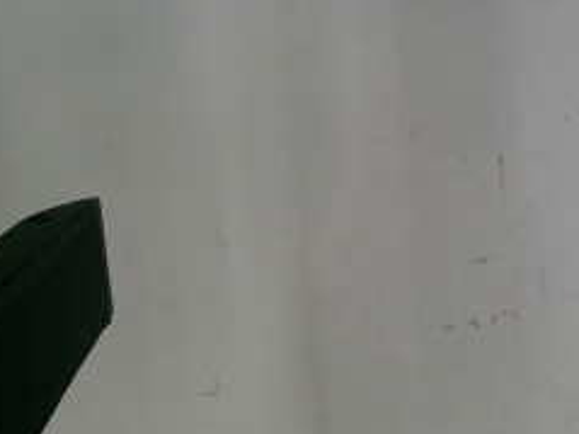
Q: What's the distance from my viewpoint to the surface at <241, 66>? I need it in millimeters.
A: 217 millimeters.
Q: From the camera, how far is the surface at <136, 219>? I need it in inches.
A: 9 inches.
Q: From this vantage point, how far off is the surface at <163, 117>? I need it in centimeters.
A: 22 centimeters.
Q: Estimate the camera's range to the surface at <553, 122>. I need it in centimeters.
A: 22 centimeters.
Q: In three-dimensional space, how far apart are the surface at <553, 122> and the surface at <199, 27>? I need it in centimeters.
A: 16 centimeters.
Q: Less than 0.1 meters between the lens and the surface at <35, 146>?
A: No.
